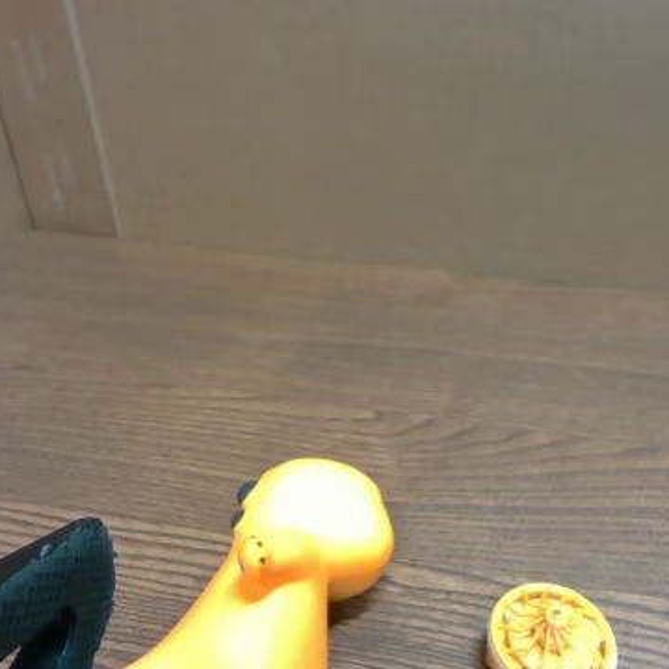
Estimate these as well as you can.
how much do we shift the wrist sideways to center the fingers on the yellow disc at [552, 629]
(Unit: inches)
right 2.3
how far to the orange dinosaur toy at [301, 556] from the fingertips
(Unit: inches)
5.5
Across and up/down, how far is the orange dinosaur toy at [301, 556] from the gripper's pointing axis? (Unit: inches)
left 1.6 and down 3.8
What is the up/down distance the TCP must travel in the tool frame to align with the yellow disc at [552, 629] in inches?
down 5.6
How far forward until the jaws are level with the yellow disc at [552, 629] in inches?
3.8
